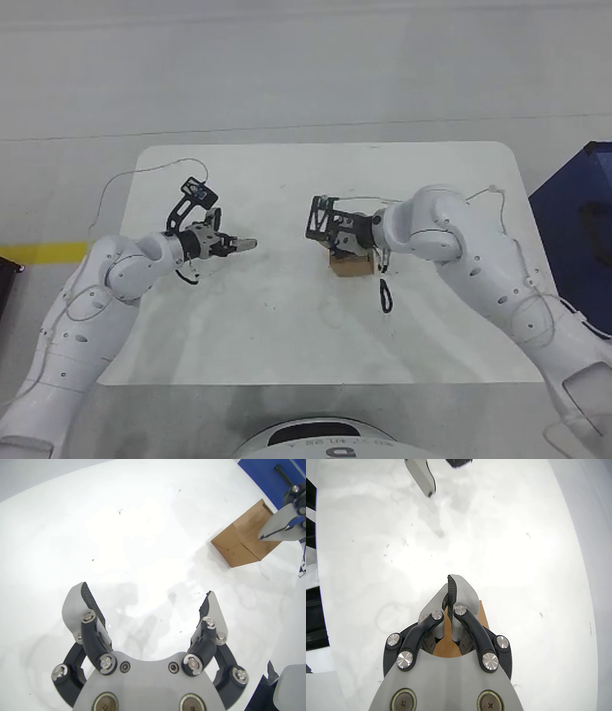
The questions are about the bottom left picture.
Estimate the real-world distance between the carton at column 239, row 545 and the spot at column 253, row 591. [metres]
It comes to 0.135 m.
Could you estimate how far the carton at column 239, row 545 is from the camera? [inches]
Its depth is about 8.2 in.
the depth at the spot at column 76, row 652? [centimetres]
The depth is 7.7 cm.
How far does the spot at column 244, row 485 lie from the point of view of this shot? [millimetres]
Depth: 386 mm.
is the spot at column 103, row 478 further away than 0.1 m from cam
Yep.
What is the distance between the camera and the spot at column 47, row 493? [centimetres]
Its depth is about 19.0 cm.
